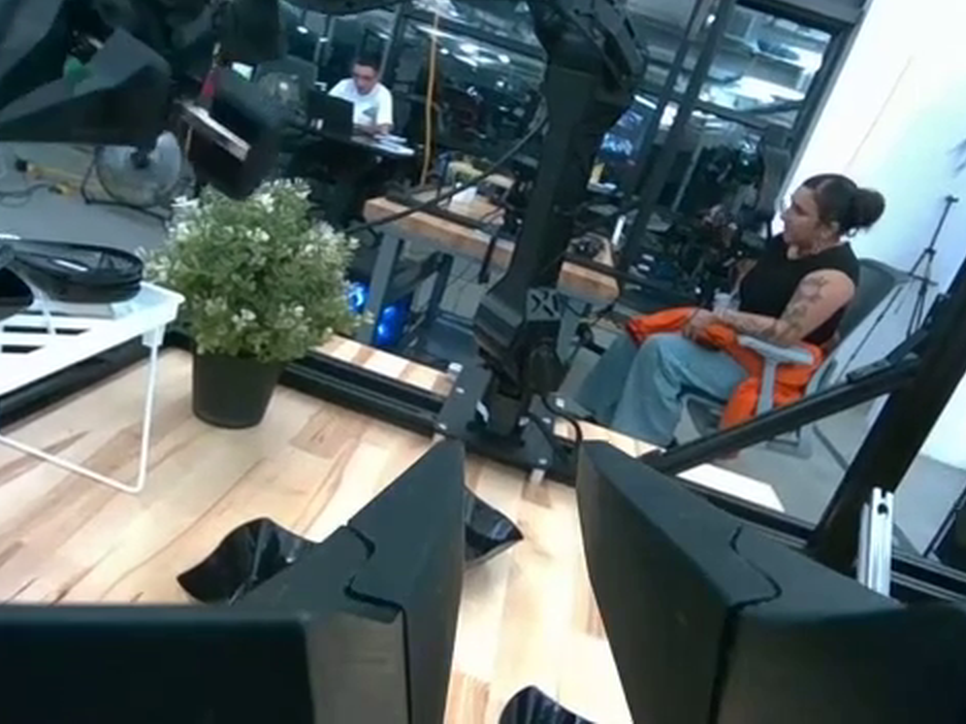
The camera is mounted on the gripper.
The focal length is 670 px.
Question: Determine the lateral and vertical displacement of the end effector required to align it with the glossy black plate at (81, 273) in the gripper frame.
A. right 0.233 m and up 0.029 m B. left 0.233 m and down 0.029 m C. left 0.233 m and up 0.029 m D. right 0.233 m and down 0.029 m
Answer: B

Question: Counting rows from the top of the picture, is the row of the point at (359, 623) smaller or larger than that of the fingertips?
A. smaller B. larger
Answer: B

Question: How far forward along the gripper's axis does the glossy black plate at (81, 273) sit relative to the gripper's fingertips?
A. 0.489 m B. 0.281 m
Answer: B

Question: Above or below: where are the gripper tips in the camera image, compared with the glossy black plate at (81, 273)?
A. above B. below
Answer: B

